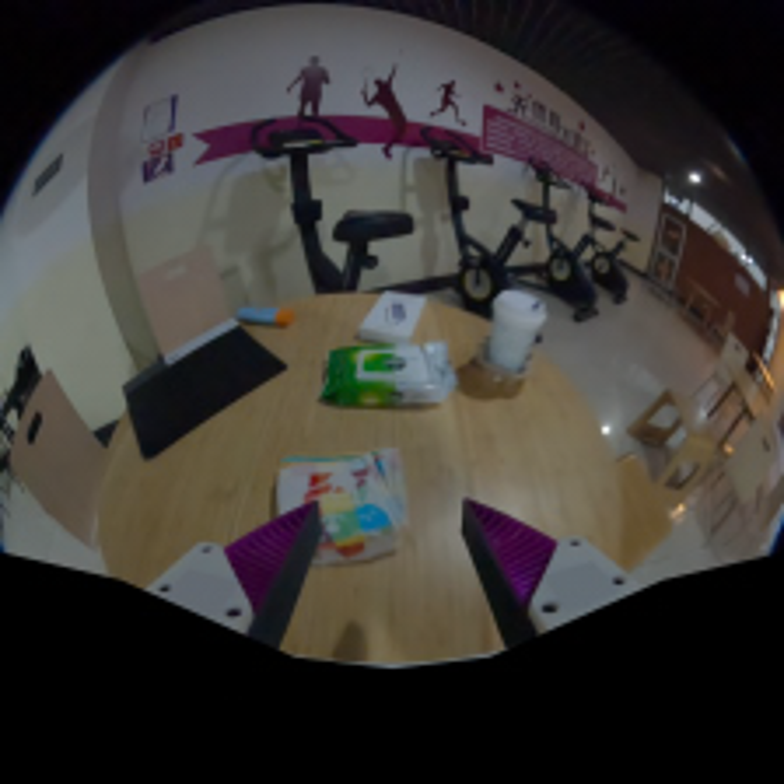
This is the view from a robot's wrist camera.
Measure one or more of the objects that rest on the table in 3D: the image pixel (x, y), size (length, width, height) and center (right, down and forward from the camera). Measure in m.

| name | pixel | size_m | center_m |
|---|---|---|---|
| green wet wipes pack | [404, 372] | [0.208, 0.108, 0.045] | [-0.007, -0.027, 0.505] |

